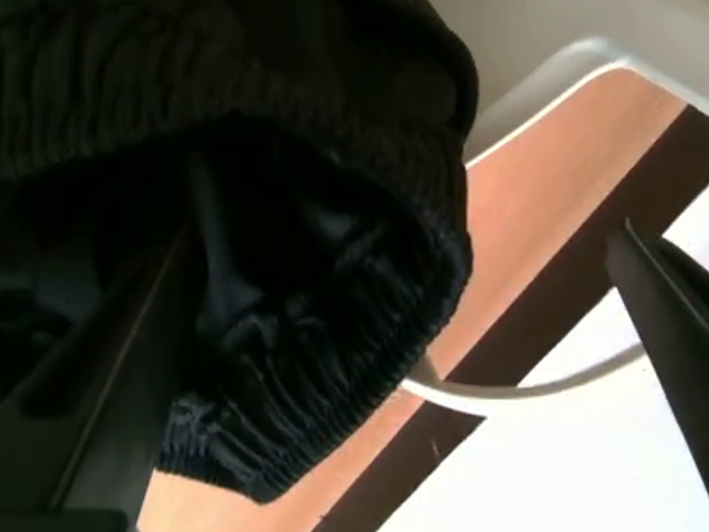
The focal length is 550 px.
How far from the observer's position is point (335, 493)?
2.674ft

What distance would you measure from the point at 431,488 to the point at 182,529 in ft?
1.115

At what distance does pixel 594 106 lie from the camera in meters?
0.558

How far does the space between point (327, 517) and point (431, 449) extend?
8.72 inches

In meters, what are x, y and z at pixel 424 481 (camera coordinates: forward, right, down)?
(0.729, 0.093, 0.284)

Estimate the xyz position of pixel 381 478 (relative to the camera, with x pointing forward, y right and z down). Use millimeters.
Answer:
(782, 40, 299)

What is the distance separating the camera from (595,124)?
1.870 feet

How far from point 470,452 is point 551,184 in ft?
1.117

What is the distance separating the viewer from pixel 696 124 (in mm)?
561

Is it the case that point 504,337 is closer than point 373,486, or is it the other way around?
point 504,337

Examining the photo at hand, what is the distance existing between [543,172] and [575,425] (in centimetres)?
27.0

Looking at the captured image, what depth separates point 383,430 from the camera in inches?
30.85

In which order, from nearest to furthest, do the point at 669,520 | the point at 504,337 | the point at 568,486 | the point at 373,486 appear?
1. the point at 669,520
2. the point at 568,486
3. the point at 504,337
4. the point at 373,486

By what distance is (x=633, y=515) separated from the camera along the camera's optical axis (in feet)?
1.605

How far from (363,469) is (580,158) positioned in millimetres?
509

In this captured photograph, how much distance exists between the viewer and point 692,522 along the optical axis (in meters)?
0.446

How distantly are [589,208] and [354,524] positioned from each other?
53.6cm

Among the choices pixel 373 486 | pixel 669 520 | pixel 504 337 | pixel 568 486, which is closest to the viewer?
pixel 669 520

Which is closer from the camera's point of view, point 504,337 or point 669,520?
point 669,520

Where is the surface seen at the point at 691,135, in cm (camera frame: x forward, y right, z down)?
(56.5, 35.0, -13.6)

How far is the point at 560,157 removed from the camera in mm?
586

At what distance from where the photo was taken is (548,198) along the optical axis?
0.615 metres

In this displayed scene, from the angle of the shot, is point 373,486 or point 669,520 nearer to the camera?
point 669,520
